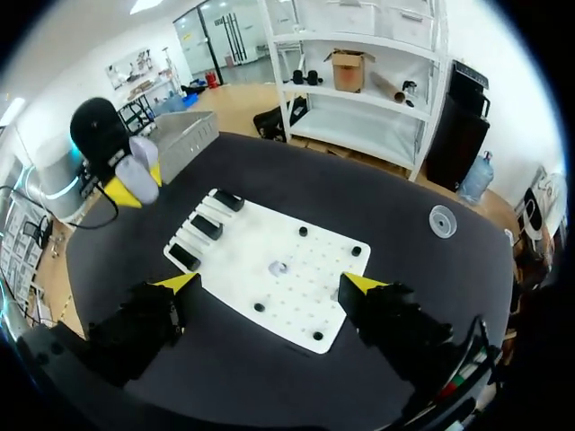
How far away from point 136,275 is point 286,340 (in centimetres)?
28.7

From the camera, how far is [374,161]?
1371mm

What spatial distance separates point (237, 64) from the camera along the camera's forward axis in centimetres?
298.8

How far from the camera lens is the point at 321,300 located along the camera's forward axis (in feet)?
0.692

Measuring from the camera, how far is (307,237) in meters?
0.266

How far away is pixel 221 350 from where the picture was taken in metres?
0.189

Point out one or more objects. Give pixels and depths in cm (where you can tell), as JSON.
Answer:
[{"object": "small clear dish", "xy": [442, 220]}, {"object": "board", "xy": [305, 297], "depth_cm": 21.6}]

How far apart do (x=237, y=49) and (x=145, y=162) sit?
4072mm

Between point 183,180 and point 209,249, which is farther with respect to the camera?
point 183,180

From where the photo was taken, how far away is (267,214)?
0.301 m

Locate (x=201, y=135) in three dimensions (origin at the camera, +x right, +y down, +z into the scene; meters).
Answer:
(-0.195, -0.195, 0.444)

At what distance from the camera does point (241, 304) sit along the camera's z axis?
0.222 m

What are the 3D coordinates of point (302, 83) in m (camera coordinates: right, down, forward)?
(0.190, -0.923, 1.167)

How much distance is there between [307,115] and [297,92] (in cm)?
68.7

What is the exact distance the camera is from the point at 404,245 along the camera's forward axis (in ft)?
0.773

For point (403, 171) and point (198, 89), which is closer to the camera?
point (403, 171)

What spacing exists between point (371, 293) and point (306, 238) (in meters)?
0.195

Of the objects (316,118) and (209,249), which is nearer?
(209,249)
